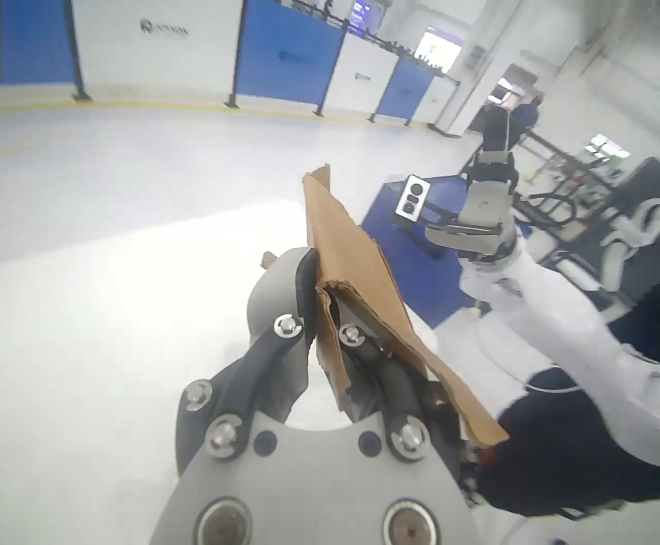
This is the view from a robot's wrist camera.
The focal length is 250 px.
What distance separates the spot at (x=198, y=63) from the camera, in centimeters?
around 234.6 cm
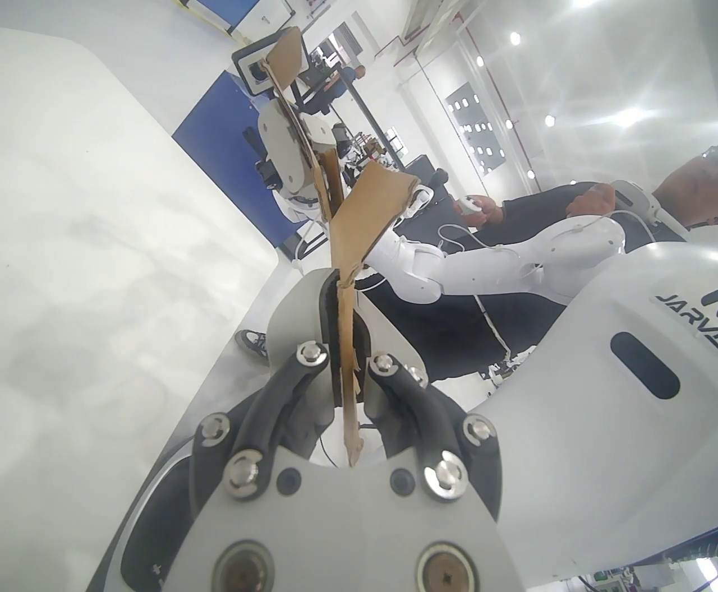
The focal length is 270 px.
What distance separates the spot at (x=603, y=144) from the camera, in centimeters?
around 421.3 cm
